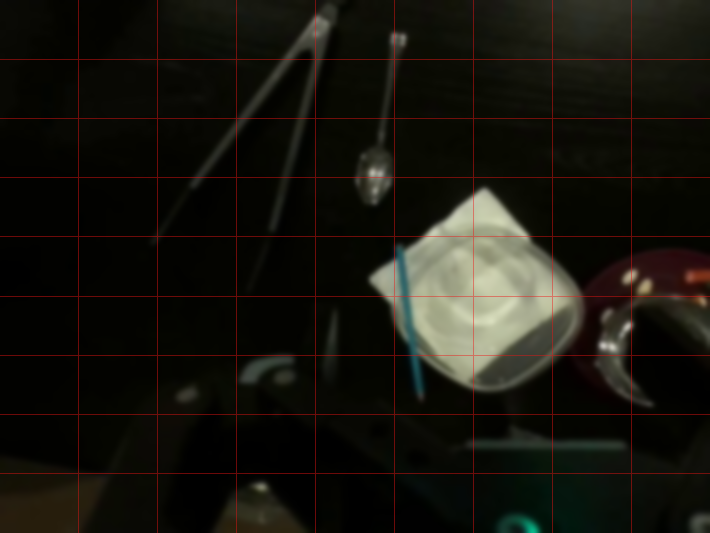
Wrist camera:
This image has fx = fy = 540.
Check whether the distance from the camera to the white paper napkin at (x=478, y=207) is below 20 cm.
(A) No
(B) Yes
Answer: A
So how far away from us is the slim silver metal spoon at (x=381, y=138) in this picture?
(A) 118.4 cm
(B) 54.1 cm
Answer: B
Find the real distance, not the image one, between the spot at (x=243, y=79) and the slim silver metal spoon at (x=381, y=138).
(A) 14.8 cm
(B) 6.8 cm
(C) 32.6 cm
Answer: A
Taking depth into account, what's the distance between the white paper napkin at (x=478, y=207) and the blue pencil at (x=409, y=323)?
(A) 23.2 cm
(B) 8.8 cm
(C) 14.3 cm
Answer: C
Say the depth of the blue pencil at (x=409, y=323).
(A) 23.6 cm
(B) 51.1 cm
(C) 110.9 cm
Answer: B
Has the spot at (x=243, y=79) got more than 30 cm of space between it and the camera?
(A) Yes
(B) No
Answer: A
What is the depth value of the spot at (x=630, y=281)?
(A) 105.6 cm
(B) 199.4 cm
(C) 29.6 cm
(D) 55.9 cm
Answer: D
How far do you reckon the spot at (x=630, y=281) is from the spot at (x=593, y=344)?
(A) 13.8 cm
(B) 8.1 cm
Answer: B
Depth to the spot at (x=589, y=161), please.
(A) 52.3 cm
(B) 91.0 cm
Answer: A
